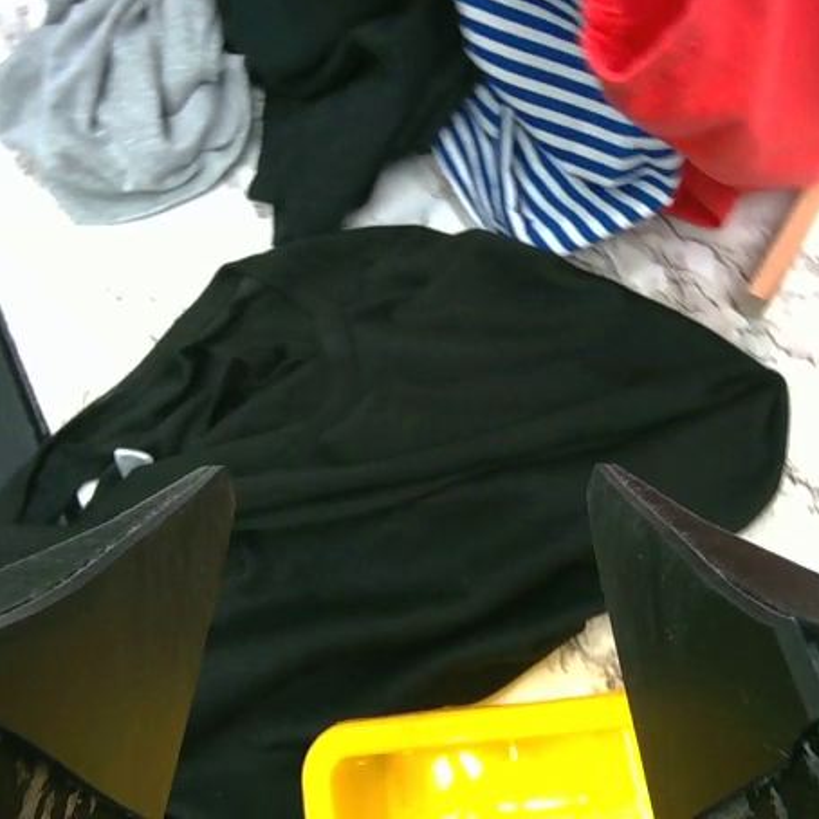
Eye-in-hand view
So in this frame, is the yellow tray at (545, 760) off to the left or the right of the gripper?
=> right
If the fabric at (119, 98) is your reference, is the yellow tray at (545, 760) up or down in this image?
=> down
Say left or right: where is the gripper relative to the fabric at (119, 98) in the picture?
=> right
